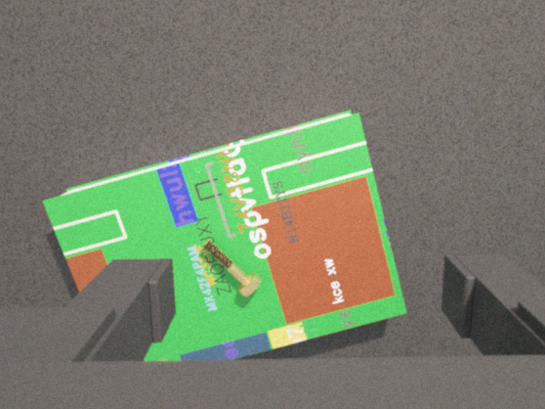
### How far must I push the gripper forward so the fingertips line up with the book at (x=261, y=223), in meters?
0.144 meters

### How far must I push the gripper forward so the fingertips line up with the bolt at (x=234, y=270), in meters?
0.134 meters

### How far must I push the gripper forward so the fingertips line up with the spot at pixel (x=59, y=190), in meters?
0.173 meters

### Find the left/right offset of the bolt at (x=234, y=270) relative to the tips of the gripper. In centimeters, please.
left 3.6 centimeters

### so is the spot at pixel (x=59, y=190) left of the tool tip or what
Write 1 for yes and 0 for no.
1

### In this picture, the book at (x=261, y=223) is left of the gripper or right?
left

